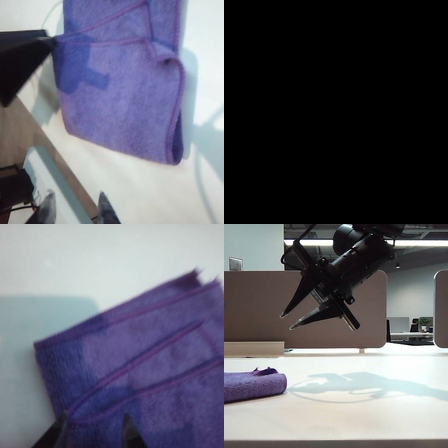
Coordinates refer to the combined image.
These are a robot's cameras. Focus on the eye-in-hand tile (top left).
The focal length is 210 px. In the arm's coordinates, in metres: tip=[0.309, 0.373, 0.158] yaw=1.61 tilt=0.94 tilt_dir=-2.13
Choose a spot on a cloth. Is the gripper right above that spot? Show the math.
Cloth: pixel (123, 83)
Spot straight below the gripper: (196, 151)
Error right in the picture ≈ -0.067 m
Error up in the picture ≈ 0.056 m
Picture right, in the arm's axes = (cos(yaw), sin(yaw)) = (cos(1.61), sin(1.61)) = (-0.039, 0.999)
Picture up, in the arm's axes = (-sin(yaw), cos(yaw)) = (-0.999, -0.039)
Move = error right · picture right + error up · picture up = -0.067 · (-0.039, 0.999) + 0.056 · (-0.999, -0.039) = (-0.053, -0.069) m
Target = tip + move = (0.309, 0.373) + (-0.053, -0.069) = (0.256, 0.304) m
Distance to move = √((-0.053)² + (-0.069)²) = 0.087 m
Lined up (within 0.02 m)? 0.087 ≥ 0.02, so no
